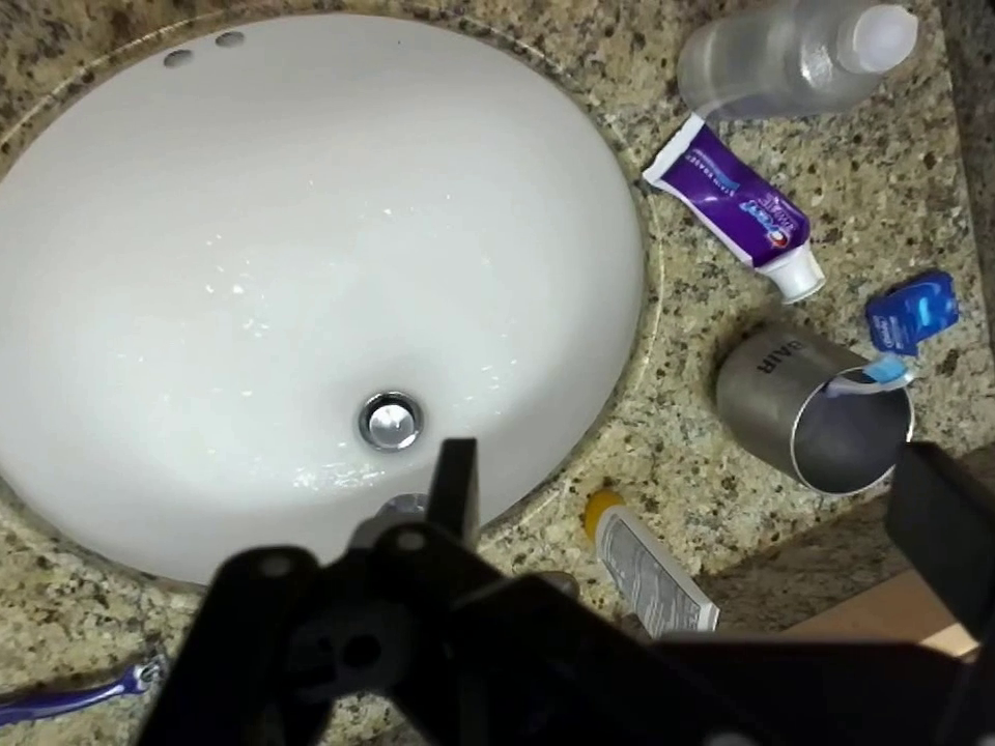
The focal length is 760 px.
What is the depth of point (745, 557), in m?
0.574
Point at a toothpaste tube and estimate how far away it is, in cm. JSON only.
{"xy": [697, 172], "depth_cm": 46.7}
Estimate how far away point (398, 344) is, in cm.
49.7
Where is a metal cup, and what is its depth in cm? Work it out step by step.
Pixel: (830, 438)
Opposite edges: (778, 467), (846, 349)
Size in the image = √((846 − 778)² + (467 − 349)²) = 136 px
Physical size ≈ 7.9 cm
Distance from the camera = focal length × physical size / size in the image = 760 × 7.9 / 136 = 44.1 cm
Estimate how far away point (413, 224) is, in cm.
48.8
